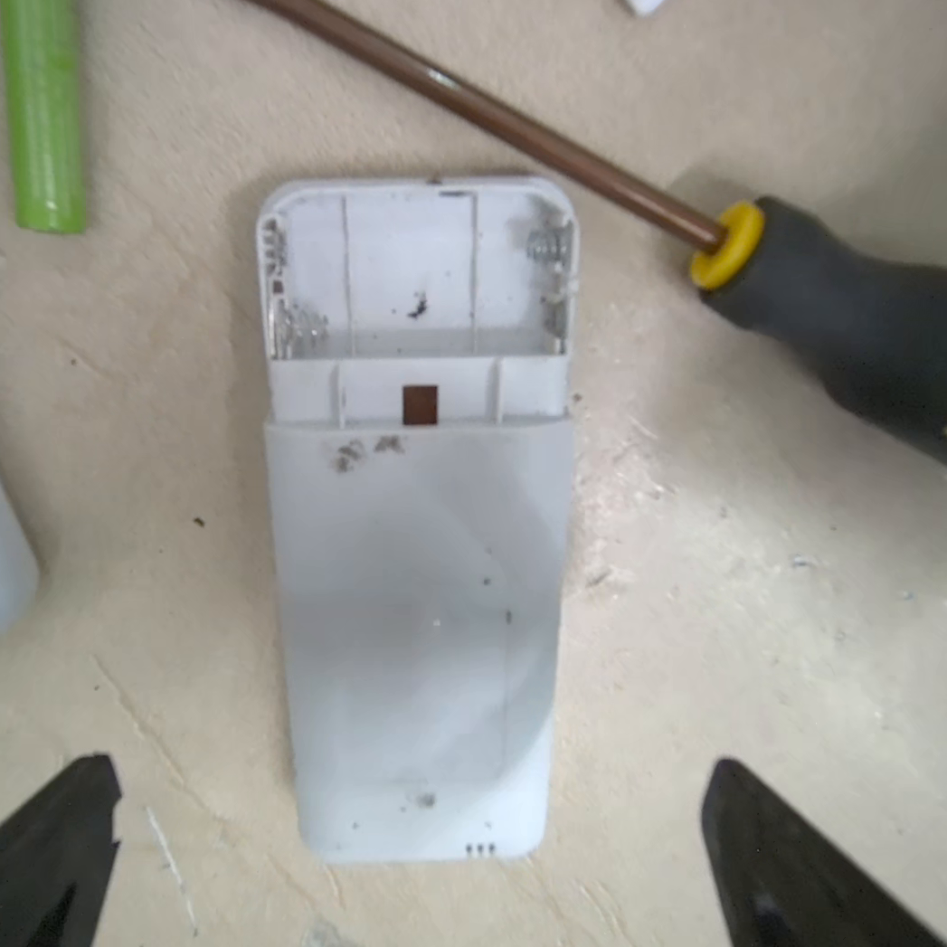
How wide is the remote at (419,525) where the fingers would close on it?
0.053 meters

longest dimension the remote at (419,525)
0.127 meters

In this picture, how far from the camera is the remote at (419,525)?
0.108 meters

